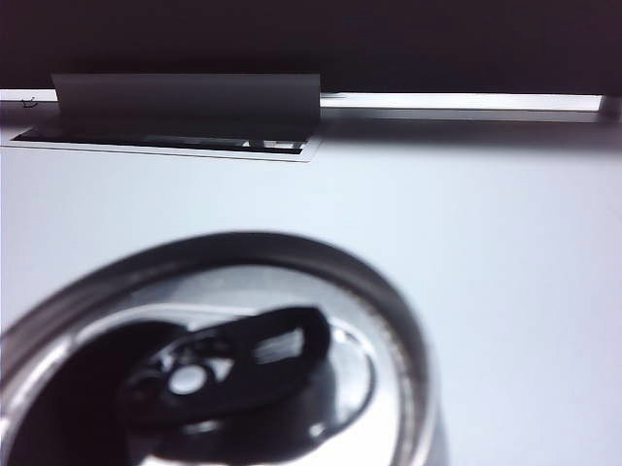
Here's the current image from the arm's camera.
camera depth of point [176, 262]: 301 millimeters
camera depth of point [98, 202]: 395 millimeters
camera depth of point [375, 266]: 289 millimeters
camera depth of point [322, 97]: 549 millimeters
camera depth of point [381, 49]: 479 millimeters
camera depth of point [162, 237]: 341 millimeters
